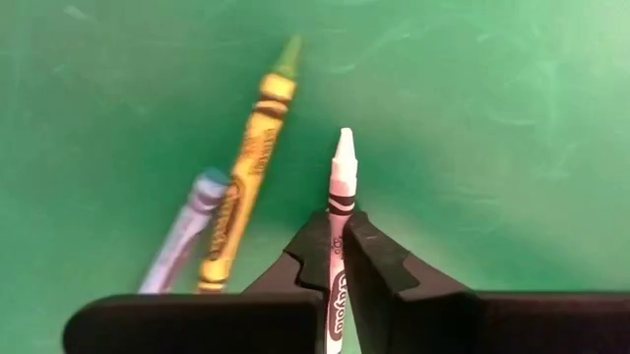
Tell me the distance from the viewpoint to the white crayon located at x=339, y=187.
The depth is 0.098 metres.
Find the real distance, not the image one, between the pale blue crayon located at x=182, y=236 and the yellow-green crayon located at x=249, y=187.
I'd say 0.026 metres.
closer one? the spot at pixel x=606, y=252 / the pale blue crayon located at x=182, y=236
The pale blue crayon located at x=182, y=236 is closest.
